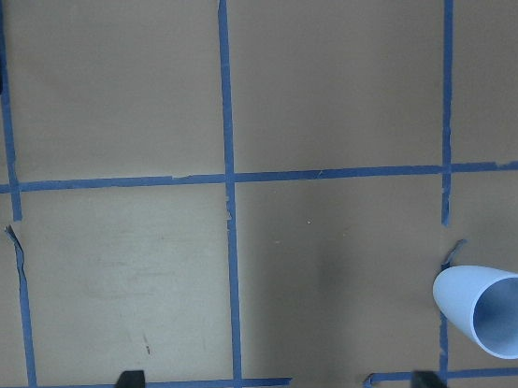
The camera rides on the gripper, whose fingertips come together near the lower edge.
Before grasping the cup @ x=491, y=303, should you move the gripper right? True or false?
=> true
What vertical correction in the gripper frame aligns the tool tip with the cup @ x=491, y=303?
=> Down 6.1 cm.
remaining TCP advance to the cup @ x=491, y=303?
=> Approximately 30.5 cm.
